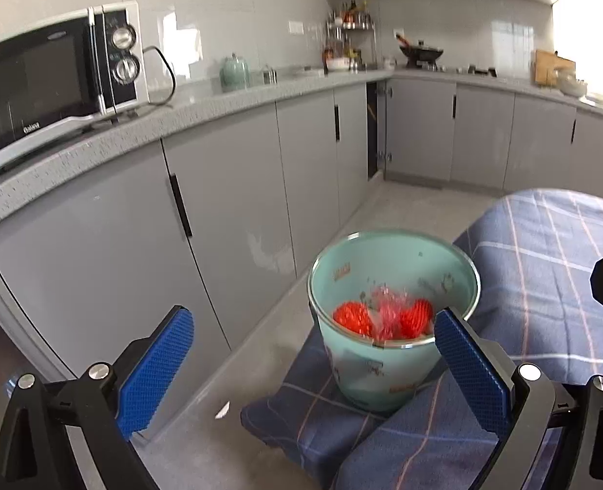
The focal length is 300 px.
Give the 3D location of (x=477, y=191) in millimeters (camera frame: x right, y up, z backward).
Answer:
(1173, 343, -1746)

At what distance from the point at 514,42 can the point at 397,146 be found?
4.344 ft

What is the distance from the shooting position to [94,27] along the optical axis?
37.1 cm

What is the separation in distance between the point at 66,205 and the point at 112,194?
3.71 inches

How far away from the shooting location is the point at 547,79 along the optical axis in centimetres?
135.4

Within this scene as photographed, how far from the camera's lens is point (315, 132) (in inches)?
40.42

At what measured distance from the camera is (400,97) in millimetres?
1670

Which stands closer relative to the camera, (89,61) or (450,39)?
(89,61)

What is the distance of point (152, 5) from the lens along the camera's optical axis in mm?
791

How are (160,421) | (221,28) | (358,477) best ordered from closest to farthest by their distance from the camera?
(358,477) < (160,421) < (221,28)

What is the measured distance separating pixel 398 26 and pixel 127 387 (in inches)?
102.15

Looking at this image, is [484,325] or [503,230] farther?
[503,230]

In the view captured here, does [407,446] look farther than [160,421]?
No

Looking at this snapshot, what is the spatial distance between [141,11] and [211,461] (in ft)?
5.017

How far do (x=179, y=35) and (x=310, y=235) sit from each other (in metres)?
1.033

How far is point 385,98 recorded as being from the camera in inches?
67.81

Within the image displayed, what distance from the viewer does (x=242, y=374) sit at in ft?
2.905

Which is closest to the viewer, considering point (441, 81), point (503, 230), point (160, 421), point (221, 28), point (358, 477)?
point (358, 477)

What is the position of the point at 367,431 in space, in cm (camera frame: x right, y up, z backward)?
(9.9, -29.4, -39.8)

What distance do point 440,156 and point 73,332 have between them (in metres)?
2.020

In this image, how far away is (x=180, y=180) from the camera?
1.929 feet

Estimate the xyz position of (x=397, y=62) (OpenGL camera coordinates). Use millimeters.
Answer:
(701, 1334, -1830)

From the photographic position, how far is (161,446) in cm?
66.2
